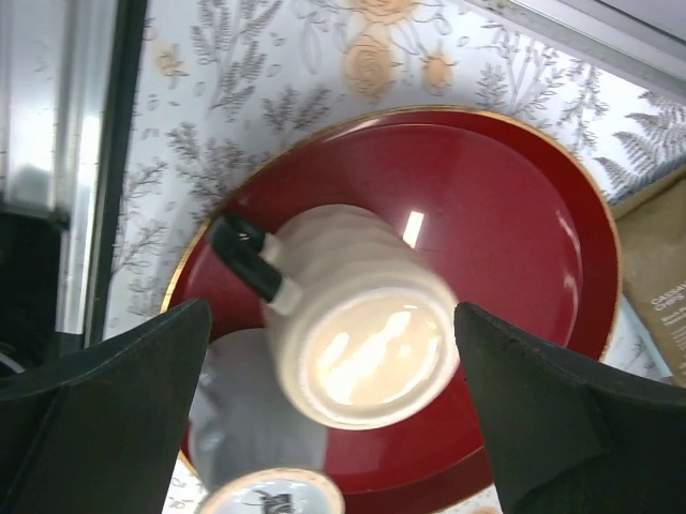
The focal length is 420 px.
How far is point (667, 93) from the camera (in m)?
0.265
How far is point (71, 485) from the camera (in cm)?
7.3
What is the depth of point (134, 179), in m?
0.211
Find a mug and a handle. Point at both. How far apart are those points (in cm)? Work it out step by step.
Mug: pixel (358, 311), depth ≈ 16.2 cm
Handle: pixel (243, 246), depth ≈ 17.9 cm
Difference across the image ≈ 5.4 cm
Depth difference = 17.9 - 16.2 = 1.7 cm
Straight-line distance = sqrt(difference across the image^2 + depth difference^2) = sqrt(5.4^2 + 1.7^2) = 5.7 cm
